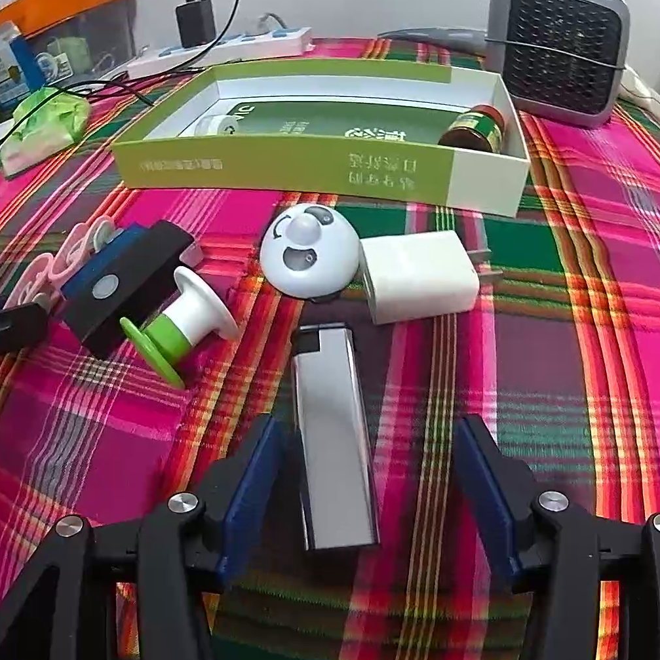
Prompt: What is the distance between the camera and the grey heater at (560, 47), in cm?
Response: Around 22.9 centimetres

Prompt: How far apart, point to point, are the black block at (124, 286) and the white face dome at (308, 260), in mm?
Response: Around 75 millimetres

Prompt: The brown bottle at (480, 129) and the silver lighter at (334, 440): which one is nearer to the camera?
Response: The silver lighter

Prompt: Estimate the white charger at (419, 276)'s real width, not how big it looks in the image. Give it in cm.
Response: Around 4.2 centimetres

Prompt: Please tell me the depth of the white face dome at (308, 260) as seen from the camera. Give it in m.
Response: Around 0.152 metres

